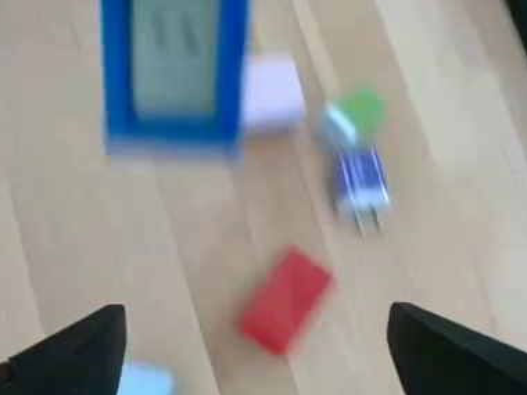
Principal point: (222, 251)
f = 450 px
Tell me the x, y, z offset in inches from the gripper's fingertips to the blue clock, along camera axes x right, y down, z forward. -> (-0.8, -2.6, -0.2)
